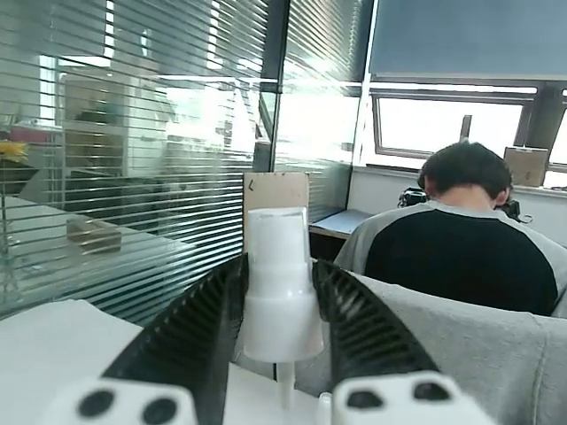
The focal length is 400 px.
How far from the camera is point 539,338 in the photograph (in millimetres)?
443

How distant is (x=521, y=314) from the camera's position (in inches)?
18.77

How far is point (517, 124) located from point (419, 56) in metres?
0.623

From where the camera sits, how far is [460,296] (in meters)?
0.734

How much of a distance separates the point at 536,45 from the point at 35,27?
2078mm

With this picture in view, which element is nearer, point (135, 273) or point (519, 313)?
point (519, 313)

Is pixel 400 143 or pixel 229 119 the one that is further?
pixel 400 143

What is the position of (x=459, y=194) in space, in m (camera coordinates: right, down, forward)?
(0.365, -0.040, 0.874)

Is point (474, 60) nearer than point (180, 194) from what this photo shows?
No

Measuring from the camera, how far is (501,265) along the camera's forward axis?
73.1 centimetres

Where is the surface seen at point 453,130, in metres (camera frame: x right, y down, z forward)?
(0.896, -0.457, 2.228)

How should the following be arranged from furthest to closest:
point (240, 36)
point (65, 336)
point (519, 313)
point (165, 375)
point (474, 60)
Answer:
1. point (474, 60)
2. point (240, 36)
3. point (65, 336)
4. point (519, 313)
5. point (165, 375)

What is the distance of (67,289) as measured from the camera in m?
0.886

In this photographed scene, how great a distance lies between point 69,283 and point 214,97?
649 mm

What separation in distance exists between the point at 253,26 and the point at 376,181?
4.414ft

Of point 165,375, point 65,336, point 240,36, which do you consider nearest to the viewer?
point 165,375

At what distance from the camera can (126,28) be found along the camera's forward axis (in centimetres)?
92.1

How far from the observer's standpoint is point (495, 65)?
2.009 meters

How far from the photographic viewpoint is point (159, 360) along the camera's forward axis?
0.279 feet

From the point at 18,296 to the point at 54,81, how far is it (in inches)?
17.04

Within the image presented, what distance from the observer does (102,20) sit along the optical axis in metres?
0.868

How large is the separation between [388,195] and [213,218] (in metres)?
1.395

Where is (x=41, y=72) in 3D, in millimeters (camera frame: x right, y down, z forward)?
(-487, -274, 777)
